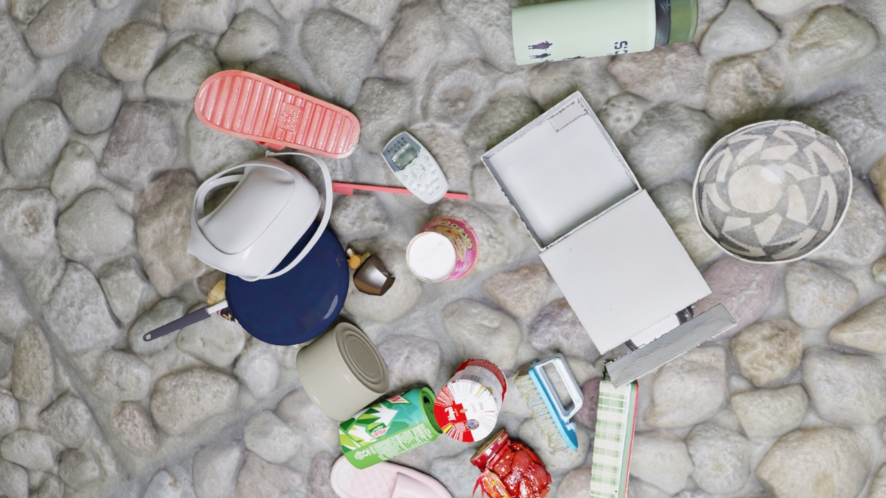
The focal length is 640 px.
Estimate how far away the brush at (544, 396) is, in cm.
91.0
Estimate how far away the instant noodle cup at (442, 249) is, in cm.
89.8
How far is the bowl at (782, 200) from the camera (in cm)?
80.5
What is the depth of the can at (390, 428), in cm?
95.8
